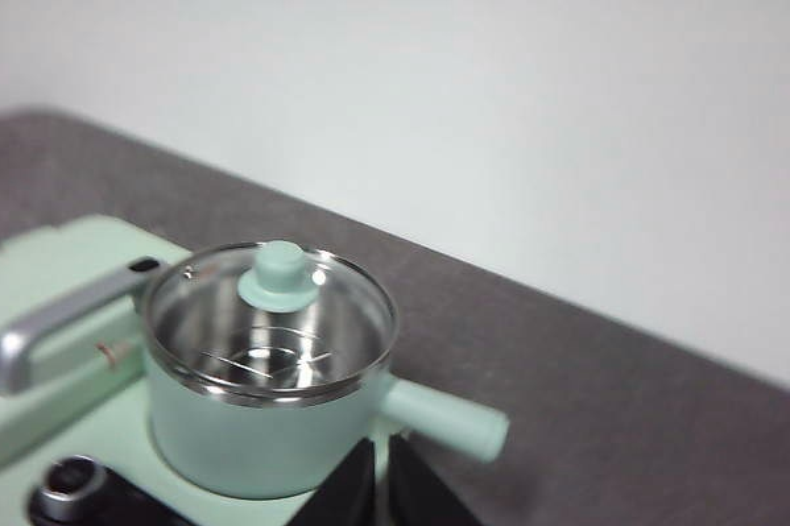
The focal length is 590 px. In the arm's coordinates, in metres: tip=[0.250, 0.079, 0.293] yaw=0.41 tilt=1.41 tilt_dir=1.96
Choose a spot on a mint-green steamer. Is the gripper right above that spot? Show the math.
Mint-green steamer: at (269, 336)
Going straight down, the gripper lands: below the picture
Gap right in the picture ≈ -0.060 m
Gap up in the picture ≈ 0.273 m
Picture right, in the arm's axes = (cos(yaw), sin(yaw)) = (cos(0.41), sin(0.41)) = (0.917, 0.399)
Picture up, in the arm's axes = (-sin(yaw), cos(yaw)) = (-0.399, 0.917)
Move = gap right × picture right + gap up × picture up = -0.060 × (0.917, 0.399) + 0.273 × (-0.399, 0.917) = (-0.164, 0.226) m
New position = tip + move = (0.250, 0.079) + (-0.164, 0.226) = (0.086, 0.305) m
Length of the move = √((-0.164)² + 0.226²) = 0.279 m
Lined up (within 0.02 m)? 0.279 ≥ 0.02, so no
